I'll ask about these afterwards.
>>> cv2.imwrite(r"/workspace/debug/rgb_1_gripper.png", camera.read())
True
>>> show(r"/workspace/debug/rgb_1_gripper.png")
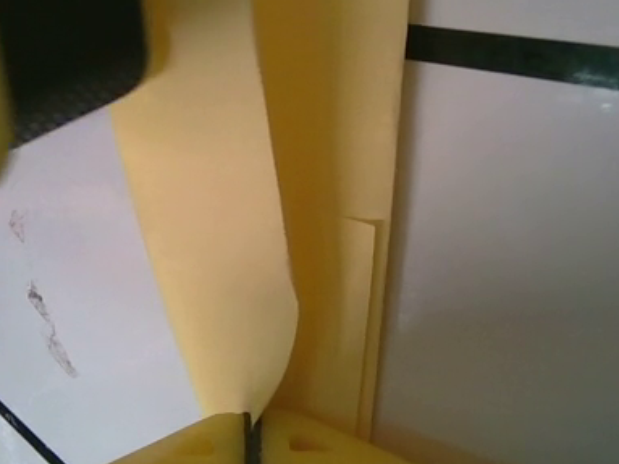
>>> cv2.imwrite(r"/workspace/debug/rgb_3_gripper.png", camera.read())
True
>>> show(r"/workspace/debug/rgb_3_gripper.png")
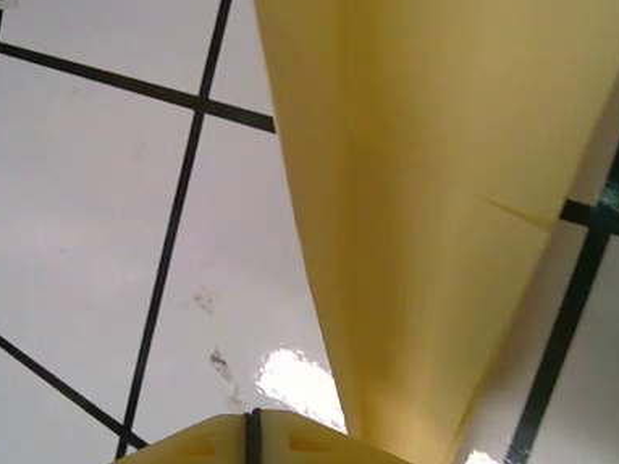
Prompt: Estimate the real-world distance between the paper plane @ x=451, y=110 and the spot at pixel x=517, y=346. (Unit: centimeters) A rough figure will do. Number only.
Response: 5

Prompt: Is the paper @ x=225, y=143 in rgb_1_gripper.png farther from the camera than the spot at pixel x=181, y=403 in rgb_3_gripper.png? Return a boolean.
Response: False

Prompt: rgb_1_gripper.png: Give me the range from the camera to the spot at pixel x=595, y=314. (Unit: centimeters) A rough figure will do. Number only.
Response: 7

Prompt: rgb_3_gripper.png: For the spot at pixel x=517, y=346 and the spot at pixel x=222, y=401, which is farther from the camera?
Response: spot at pixel x=222, y=401

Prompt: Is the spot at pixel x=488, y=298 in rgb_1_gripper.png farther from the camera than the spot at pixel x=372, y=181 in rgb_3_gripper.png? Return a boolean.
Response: False

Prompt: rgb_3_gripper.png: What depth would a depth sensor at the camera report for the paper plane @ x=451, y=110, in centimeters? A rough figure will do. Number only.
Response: 14

